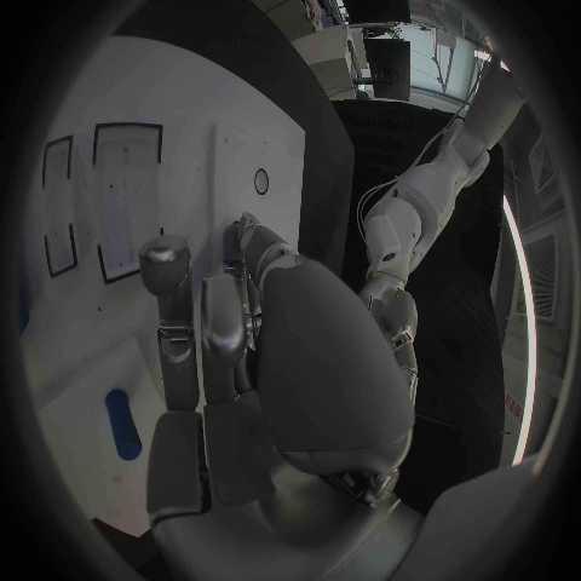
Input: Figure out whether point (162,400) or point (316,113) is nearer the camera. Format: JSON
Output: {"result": "point (162,400)"}
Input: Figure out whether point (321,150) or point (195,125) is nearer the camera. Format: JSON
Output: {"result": "point (195,125)"}
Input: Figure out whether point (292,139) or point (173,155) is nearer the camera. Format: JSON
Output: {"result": "point (173,155)"}
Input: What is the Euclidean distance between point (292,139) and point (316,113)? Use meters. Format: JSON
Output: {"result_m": 0.108}
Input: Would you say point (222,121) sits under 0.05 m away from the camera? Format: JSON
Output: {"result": false}
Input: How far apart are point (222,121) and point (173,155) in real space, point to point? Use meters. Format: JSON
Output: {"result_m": 0.050}
